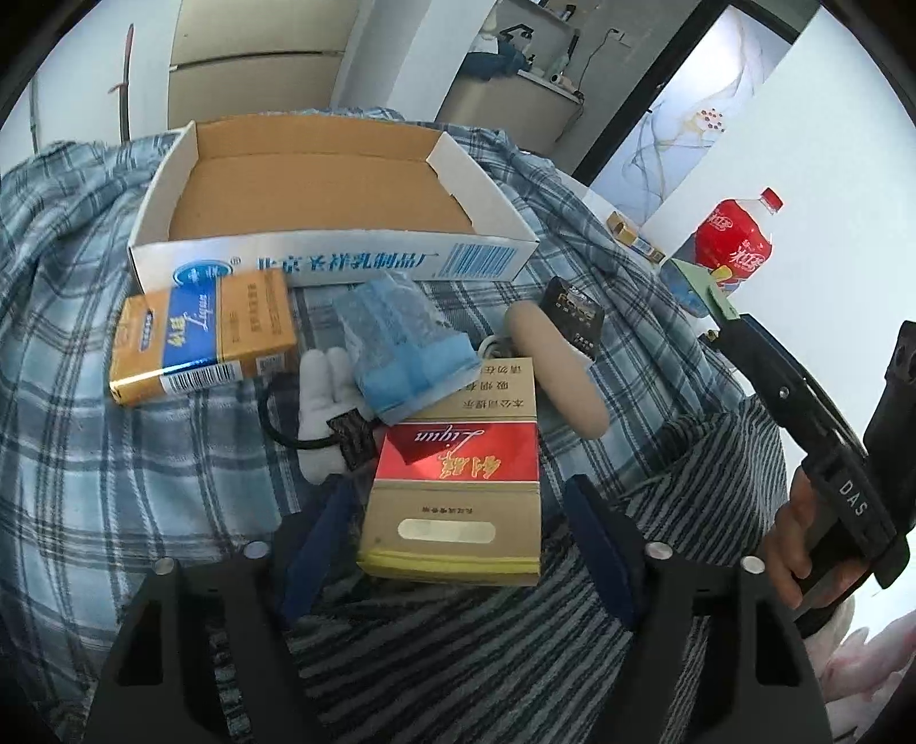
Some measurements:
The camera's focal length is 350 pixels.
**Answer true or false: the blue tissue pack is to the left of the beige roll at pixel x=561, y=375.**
true

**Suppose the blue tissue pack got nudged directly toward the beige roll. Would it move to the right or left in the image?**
right

